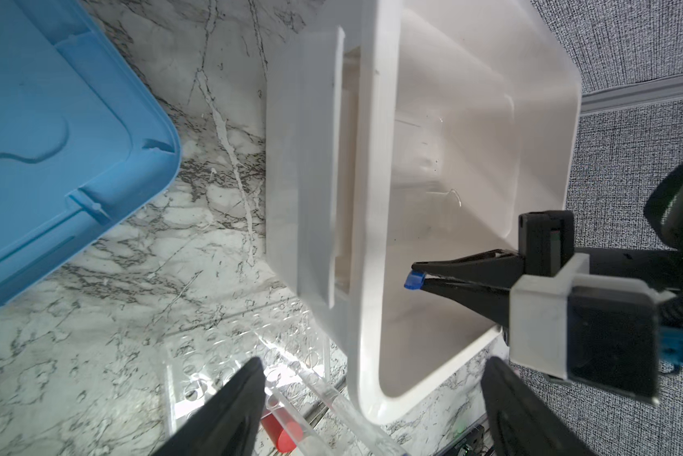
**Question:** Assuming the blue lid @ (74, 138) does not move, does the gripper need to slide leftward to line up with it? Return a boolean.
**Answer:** true

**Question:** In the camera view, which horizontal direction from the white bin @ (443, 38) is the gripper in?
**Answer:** left

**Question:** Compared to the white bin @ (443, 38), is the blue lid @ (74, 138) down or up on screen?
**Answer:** down

